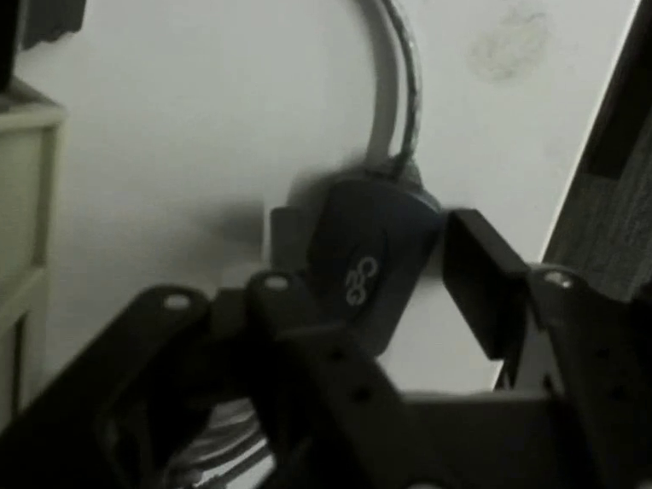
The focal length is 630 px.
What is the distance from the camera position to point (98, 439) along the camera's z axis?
83 millimetres

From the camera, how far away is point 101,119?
0.168m

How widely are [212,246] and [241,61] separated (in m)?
0.054

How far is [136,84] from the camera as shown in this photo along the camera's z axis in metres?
0.164

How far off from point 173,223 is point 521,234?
0.097 metres

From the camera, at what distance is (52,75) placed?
16.4cm

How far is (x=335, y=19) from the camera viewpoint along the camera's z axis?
0.502 ft

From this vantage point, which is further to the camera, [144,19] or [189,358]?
[144,19]

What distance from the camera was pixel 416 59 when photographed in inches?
6.01

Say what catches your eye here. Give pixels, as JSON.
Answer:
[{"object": "thin grey cord", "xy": [409, 72]}]

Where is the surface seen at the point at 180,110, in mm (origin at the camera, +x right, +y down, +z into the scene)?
(-39, -36, 166)

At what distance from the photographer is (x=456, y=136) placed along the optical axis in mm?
161

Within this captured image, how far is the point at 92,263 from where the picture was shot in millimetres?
186

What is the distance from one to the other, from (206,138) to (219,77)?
0.017m

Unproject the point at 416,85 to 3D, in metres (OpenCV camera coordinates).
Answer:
(0.022, -0.039, 0.154)

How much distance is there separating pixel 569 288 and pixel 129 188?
11.8 cm

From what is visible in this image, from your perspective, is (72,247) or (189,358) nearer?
(189,358)

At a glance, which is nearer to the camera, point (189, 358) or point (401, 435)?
point (401, 435)
